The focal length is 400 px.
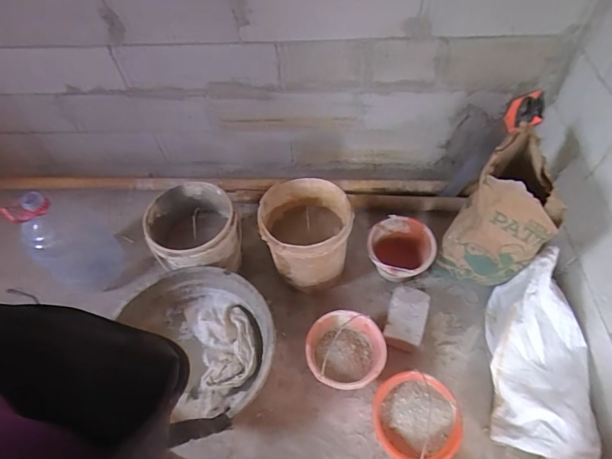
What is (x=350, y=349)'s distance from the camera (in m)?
1.205

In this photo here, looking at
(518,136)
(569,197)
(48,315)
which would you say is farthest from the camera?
(569,197)

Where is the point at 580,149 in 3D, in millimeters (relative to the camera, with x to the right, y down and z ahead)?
(759, -222, 1103)

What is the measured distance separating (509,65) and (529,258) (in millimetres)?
555

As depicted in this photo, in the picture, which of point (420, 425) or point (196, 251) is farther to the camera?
point (196, 251)

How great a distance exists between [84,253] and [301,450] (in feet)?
2.983

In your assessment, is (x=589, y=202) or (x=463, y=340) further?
(x=463, y=340)

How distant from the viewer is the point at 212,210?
1.398 meters

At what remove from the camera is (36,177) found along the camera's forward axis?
5.302ft

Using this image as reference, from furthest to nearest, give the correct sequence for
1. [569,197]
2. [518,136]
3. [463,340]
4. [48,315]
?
[463,340] > [569,197] > [518,136] > [48,315]

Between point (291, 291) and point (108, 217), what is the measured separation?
2.714ft

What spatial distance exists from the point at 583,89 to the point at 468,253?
529 mm

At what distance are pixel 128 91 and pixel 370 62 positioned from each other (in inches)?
33.62

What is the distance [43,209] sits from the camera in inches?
45.53

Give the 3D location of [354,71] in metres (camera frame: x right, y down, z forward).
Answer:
(0.140, -0.451, 1.134)

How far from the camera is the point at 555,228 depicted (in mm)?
942

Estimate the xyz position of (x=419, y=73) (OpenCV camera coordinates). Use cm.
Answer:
(32.9, -45.5, 115.6)

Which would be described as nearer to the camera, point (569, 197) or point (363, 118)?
point (569, 197)

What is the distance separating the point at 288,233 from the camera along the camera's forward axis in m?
1.366

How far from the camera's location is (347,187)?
59.32 inches

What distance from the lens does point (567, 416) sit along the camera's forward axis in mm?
1029

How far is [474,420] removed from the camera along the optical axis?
1.154 meters

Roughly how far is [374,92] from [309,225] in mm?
471
